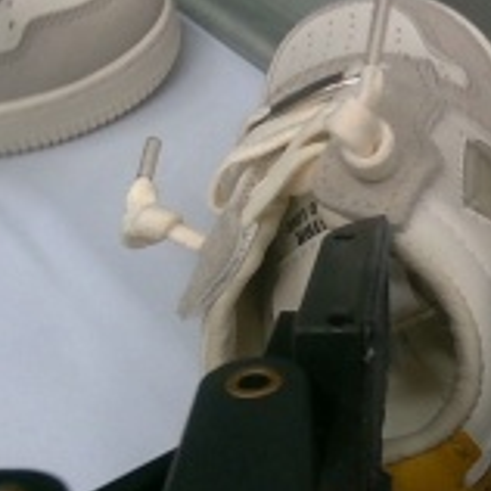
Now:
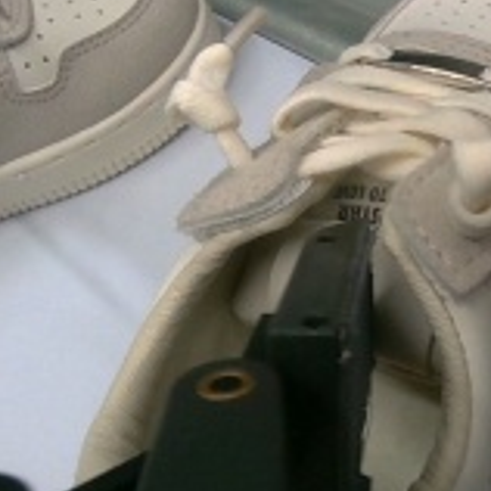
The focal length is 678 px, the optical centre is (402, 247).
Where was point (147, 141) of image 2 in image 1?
[94, 115]
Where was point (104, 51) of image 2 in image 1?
[68, 26]
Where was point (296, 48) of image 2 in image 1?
[248, 55]
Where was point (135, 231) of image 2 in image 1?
[69, 195]
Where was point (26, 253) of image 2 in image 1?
out of view
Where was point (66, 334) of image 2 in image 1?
out of view
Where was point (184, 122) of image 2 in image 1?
[132, 104]
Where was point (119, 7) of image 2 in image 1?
out of view
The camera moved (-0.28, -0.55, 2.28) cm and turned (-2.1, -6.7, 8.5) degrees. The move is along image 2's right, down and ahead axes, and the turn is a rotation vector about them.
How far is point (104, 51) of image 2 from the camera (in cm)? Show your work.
Match in image 1: (68, 26)
Lens distortion: small
Corrected for the turn = (68, 26) rotated by (2.1, 6.7, -8.5) degrees = (129, 55)
Shift in x = 129 - 104 = 25 px
Pixels from centre = 129 - 402 = -273 px
Depth = (focal length * move right - pixels from centre * move ahead) / shift = (678 * (-0.28) - (-273) * 2.28) / 25 = (-189.84 - (-622.44)) / 25 = 432.6 / 25 = 17.3 cm
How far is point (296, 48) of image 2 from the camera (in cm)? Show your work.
Match in image 1: (248, 55)
Lens distortion: small
Corrected for the turn = (248, 55) rotated by (2.1, 6.7, -8.5) degrees = (300, 51)
Shift in x = 300 - 296 = 4 px, too small to triangulate
Estimated depth ≈ 21.9 cm
